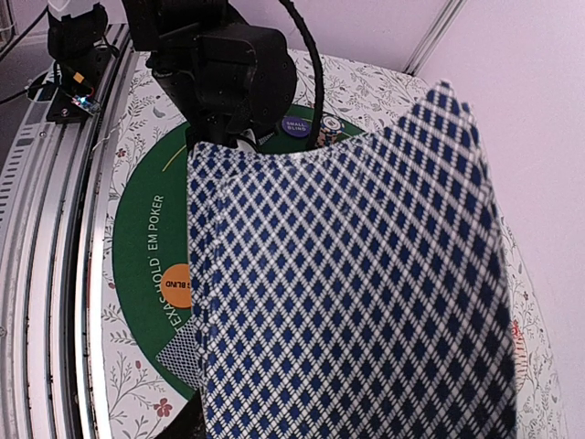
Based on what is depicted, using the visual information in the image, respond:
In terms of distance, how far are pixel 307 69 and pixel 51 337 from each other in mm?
618

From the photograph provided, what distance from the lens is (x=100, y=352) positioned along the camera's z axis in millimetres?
249

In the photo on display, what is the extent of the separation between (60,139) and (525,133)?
2.652ft

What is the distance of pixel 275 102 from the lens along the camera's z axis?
0.222m

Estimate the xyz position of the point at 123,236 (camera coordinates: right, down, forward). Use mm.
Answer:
(-191, 21, 314)

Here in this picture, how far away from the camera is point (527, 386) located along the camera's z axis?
1.202 ft

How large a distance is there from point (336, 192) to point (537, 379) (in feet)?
1.975

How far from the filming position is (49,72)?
0.397 meters

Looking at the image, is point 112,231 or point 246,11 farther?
point 246,11

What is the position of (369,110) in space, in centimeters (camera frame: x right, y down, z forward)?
(14.8, -20.9, 57.3)

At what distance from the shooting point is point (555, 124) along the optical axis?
42.2 centimetres

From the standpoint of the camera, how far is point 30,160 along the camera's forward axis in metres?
0.314

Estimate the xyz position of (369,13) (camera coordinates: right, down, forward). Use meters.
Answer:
(0.181, -0.486, 0.618)

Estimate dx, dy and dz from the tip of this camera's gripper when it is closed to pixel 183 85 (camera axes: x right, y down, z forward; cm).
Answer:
(-9.4, -16.2, 14.0)

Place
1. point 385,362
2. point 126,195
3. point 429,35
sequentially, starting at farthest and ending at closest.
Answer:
point 429,35
point 126,195
point 385,362

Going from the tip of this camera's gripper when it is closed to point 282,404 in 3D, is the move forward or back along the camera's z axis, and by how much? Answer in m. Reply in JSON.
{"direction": "back", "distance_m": 0.041}

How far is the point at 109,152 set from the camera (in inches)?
14.23

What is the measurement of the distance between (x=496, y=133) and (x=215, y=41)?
0.615m

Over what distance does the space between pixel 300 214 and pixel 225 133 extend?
9.75 inches

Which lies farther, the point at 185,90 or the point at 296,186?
the point at 185,90

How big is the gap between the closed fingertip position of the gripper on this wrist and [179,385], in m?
0.227

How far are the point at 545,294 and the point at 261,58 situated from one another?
0.625 metres

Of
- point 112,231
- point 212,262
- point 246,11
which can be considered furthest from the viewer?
point 246,11

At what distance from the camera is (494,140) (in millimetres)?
564

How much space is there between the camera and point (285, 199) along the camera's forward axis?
0.067 m

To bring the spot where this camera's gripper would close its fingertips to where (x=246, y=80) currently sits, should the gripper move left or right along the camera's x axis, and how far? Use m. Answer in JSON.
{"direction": "left", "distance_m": 0.034}
